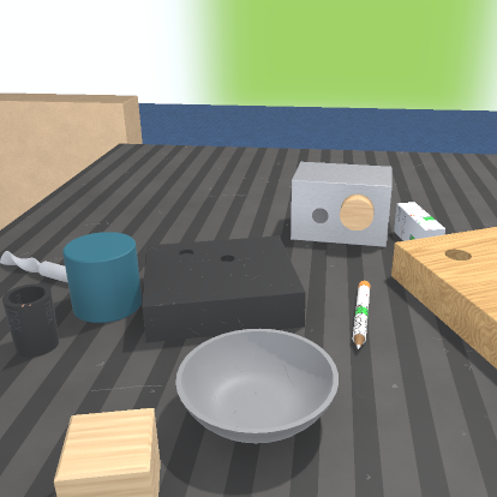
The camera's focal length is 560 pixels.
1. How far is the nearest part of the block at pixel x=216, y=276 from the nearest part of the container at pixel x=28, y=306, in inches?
2.3 inches
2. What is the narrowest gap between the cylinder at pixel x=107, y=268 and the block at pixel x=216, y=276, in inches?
0.2 inches
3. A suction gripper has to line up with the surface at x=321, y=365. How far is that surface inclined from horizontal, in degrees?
64 degrees
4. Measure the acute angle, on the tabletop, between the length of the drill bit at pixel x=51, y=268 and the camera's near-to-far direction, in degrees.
61 degrees
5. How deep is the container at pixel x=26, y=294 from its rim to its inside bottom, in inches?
1.4 inches
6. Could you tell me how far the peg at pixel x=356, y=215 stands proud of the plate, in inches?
0.6 inches
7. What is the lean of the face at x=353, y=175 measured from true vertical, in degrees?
90 degrees
